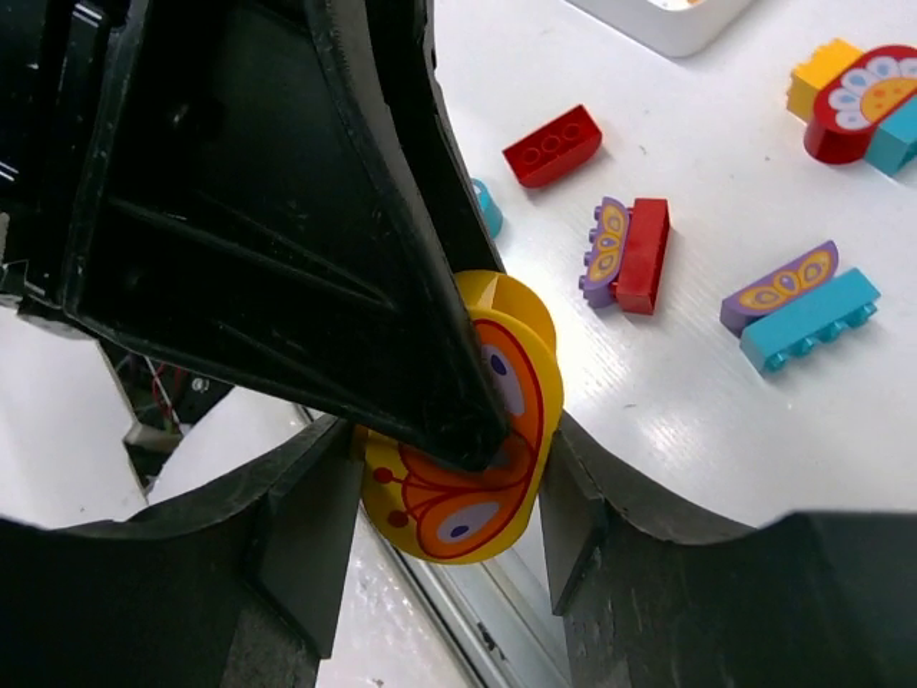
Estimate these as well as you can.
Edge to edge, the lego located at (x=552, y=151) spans 1.5 inches.
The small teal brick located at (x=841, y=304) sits 11.1 inches from the camera.
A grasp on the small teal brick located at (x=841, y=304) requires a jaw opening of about 1.1 inches.
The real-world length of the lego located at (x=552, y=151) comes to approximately 2.5 inches.
